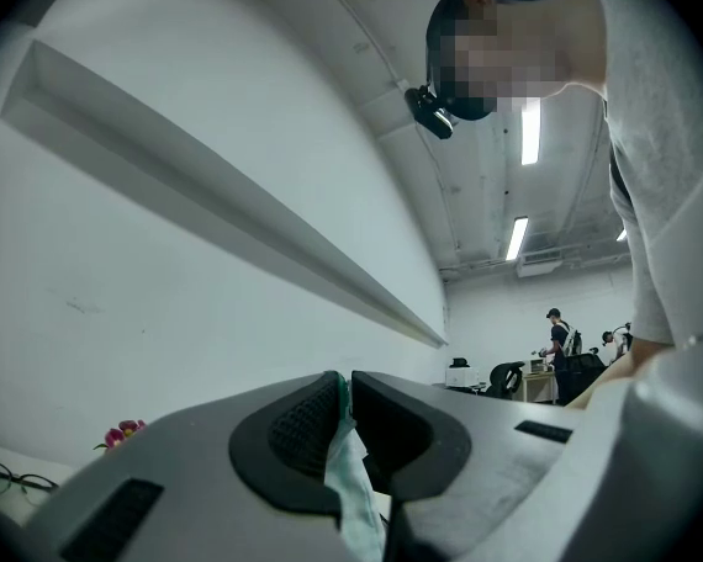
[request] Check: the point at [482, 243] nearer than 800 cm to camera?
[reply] yes
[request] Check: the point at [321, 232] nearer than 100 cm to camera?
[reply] yes
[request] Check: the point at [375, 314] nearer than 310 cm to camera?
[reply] yes
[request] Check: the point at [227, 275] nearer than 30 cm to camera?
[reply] no
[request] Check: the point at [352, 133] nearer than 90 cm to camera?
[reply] no
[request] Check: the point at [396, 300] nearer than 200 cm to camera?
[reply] yes
